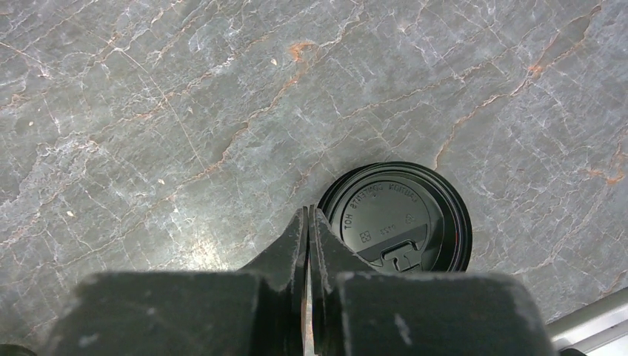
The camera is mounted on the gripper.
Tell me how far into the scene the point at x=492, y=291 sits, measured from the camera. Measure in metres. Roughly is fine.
About 0.03 m

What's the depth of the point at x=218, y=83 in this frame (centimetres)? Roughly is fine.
About 24 cm

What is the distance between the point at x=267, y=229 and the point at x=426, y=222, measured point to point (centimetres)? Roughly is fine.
About 11 cm

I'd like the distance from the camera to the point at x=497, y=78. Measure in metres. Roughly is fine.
About 0.24 m

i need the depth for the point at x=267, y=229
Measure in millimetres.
About 238 mm

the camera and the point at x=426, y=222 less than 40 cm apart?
Yes

